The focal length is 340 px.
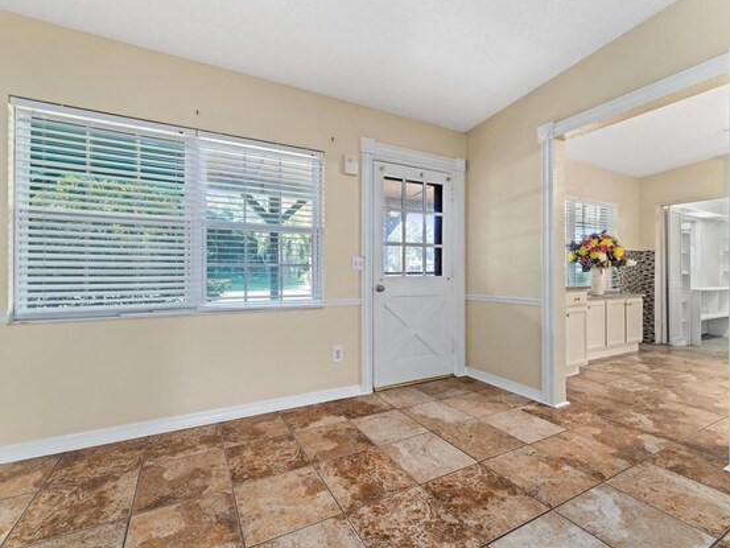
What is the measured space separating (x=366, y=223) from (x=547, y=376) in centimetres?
200

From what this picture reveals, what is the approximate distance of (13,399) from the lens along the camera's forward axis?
1.99 meters

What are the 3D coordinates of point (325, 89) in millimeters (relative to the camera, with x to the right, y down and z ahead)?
(-331, -1543, 2854)

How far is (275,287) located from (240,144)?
1.13 m

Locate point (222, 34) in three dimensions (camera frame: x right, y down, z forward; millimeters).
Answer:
(-934, -1565, 2226)

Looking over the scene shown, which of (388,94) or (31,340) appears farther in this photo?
(388,94)

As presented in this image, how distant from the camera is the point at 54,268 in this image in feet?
6.89

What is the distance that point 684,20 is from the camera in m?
2.11

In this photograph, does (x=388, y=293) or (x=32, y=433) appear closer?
(x=32, y=433)

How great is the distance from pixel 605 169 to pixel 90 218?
246 inches

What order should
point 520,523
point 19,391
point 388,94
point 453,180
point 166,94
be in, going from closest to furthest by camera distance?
point 520,523 < point 19,391 < point 166,94 < point 388,94 < point 453,180

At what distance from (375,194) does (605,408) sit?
262cm

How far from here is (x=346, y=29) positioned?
7.33 ft

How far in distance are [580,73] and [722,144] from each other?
3.20 m

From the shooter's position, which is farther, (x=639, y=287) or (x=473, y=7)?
(x=639, y=287)

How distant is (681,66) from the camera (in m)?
2.12

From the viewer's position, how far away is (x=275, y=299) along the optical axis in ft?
9.07

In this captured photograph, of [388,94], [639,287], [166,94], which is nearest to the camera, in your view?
[166,94]

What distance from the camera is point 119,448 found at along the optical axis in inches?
84.5

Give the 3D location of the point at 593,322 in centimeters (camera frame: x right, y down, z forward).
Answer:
(286, 61, 437)

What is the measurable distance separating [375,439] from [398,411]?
0.51 m

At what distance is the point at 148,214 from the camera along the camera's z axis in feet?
7.65

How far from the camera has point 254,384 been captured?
267cm
